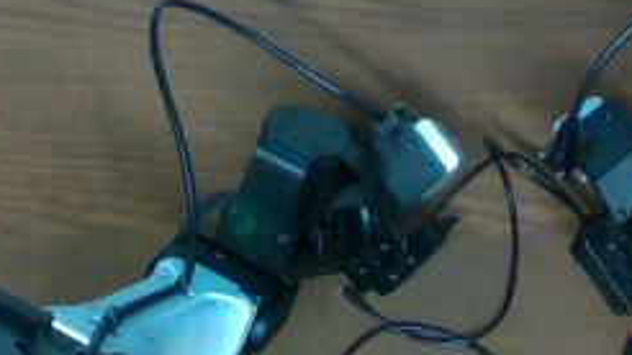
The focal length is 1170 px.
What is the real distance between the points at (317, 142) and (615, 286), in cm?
21.6
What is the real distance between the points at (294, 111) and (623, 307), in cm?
24.8
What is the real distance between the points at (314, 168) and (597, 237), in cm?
19.2
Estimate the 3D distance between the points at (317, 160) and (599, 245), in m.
0.196
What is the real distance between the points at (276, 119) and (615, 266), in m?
0.239
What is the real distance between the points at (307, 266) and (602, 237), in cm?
19.2
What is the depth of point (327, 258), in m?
0.797
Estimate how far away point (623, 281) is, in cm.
75.8
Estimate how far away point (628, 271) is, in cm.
76.0
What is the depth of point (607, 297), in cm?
77.8
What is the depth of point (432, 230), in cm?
83.0
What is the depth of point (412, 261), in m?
0.838
